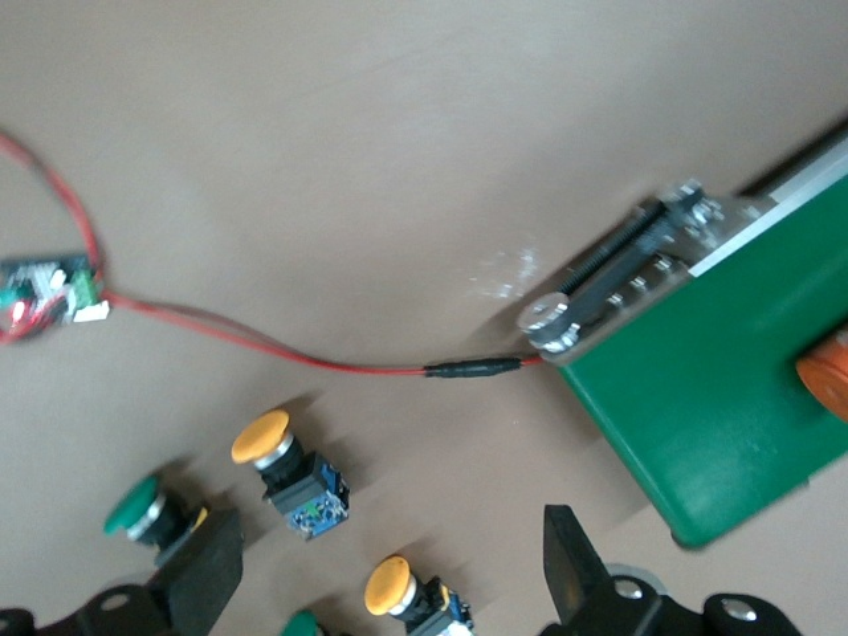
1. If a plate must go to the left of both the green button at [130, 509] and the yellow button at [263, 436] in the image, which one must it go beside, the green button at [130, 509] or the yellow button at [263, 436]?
The green button
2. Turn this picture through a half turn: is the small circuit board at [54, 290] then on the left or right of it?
Right
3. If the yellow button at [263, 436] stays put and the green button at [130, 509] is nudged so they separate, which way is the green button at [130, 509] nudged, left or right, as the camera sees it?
Left
